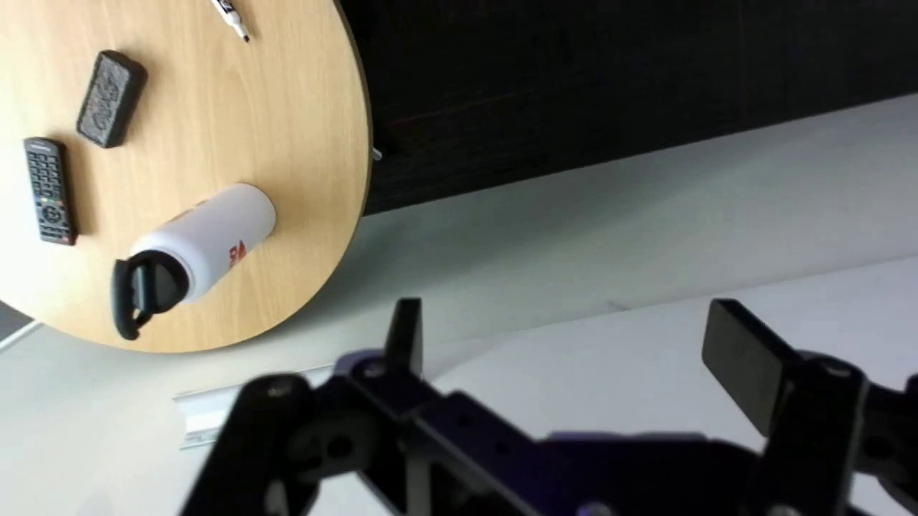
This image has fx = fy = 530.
**wondering how long the remote located at 50,189 is
A: 155 millimetres B: 96 millimetres**
A

**Depth of the dark eraser located at 108,101 from the viewer?
A: 142 millimetres B: 1512 millimetres C: 688 millimetres D: 313 millimetres**
C

**The remote located at 50,189 — how wide is it in reality?
A: 95 millimetres B: 52 millimetres C: 28 millimetres**
B

**Camera-wise, the bottle located at 223,226 or the remote located at 50,189, which is closer?
A: the bottle B: the remote**
A

**what length is the dark eraser located at 108,101
A: 54 millimetres B: 128 millimetres C: 83 millimetres**
B

